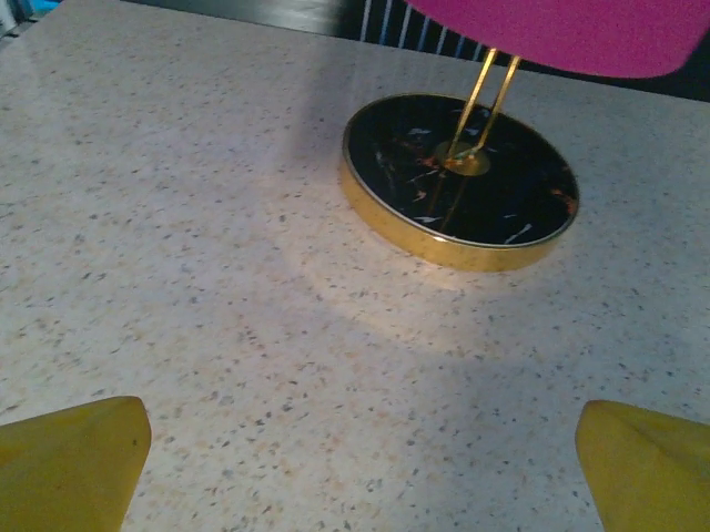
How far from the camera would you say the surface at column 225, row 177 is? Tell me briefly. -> The camera is separated from the surface at column 225, row 177 by 261 millimeters.
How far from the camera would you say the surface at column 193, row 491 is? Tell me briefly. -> The camera is separated from the surface at column 193, row 491 by 156 millimeters.
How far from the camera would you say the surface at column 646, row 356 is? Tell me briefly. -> The camera is separated from the surface at column 646, row 356 by 225 millimeters.
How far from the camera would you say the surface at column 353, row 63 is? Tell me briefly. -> The camera is separated from the surface at column 353, row 63 by 378 millimeters.
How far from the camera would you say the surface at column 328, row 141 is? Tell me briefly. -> The camera is separated from the surface at column 328, row 141 by 300 millimeters.
